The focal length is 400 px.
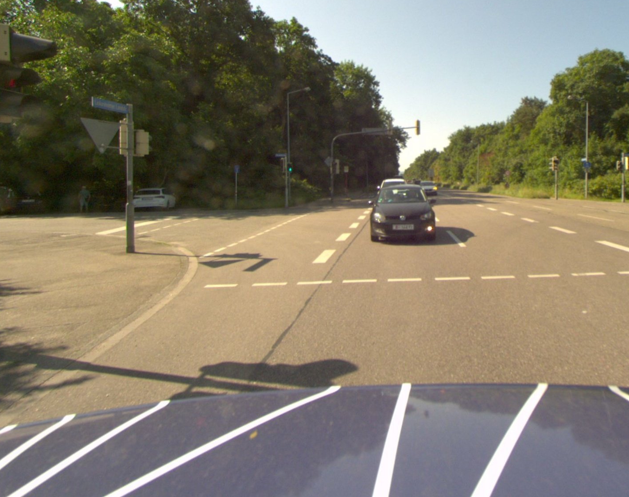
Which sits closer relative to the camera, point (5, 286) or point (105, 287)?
point (105, 287)

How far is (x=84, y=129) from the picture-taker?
965 cm

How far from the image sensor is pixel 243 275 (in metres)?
8.20

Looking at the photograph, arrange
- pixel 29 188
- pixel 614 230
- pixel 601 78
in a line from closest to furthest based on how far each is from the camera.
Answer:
1. pixel 614 230
2. pixel 29 188
3. pixel 601 78

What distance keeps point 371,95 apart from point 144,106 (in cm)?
3221

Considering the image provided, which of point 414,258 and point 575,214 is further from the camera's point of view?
point 575,214

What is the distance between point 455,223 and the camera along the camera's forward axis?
1402 centimetres

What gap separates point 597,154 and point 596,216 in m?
27.9

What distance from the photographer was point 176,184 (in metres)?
35.1

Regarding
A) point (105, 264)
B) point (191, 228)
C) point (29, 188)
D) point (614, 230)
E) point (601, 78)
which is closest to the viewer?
point (105, 264)

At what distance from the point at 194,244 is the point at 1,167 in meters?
21.6

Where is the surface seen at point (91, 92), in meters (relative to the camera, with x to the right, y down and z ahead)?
(-10.92, -8.03, 22.54)

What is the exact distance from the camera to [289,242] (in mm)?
12055

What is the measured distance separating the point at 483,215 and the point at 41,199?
2298cm

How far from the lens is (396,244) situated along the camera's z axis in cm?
1032

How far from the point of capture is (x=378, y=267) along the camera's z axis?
786 centimetres

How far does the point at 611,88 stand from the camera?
33126mm

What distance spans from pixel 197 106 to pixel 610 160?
36.3 m

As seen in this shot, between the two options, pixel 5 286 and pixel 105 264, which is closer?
pixel 5 286

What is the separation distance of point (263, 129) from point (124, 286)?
39.1 m

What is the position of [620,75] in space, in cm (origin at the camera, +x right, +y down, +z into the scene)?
(3113, -1735, 3343)

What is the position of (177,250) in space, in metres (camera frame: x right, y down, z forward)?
(-3.42, -0.06, 11.88)

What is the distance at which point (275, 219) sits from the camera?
18.4m
